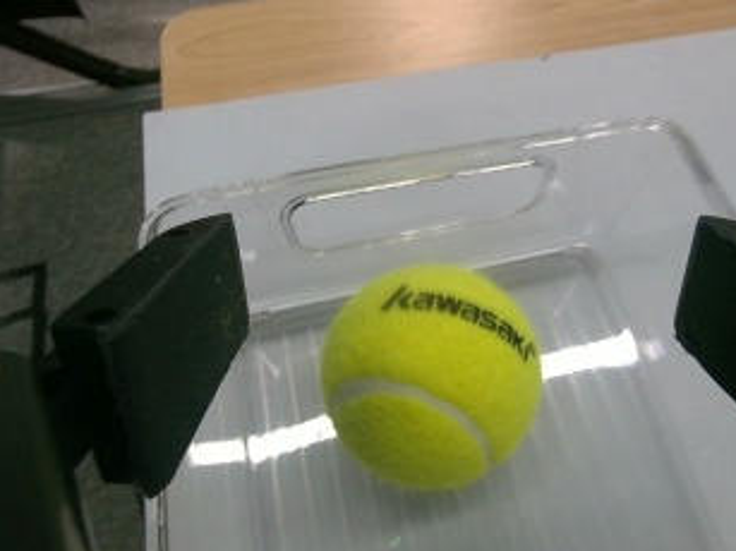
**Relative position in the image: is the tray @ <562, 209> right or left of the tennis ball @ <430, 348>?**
Right

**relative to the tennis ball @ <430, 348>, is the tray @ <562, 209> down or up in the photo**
Up

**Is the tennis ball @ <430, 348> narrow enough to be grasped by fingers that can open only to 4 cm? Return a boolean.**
False

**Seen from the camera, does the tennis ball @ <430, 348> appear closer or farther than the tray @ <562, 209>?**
Closer

